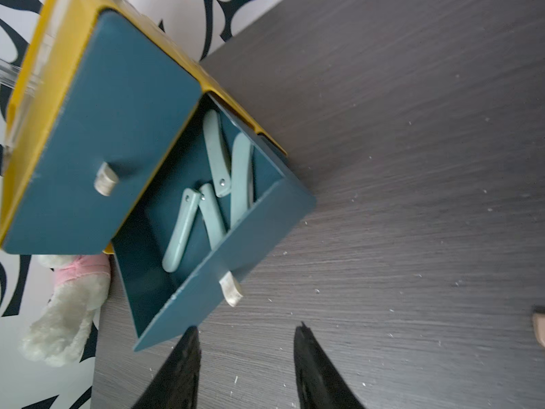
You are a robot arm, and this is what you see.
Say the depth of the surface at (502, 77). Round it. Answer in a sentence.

The z-distance from the camera to the surface at (502, 77) is 0.21 metres.

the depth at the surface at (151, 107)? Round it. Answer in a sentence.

The surface at (151, 107) sits 0.15 metres from the camera.

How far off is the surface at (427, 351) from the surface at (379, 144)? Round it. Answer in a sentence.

The distance from the surface at (379, 144) to the surface at (427, 351) is 0.18 metres.

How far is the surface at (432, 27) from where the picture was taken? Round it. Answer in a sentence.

The distance between the lens and the surface at (432, 27) is 0.24 metres.

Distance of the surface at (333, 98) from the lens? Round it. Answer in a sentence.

The picture puts the surface at (333, 98) at a depth of 0.29 metres.

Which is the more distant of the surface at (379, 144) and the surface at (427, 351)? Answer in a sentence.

Of the pair the surface at (379, 144) and the surface at (427, 351), the one farther out is the surface at (379, 144).

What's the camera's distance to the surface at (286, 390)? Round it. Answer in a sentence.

The distance between the lens and the surface at (286, 390) is 0.26 metres.

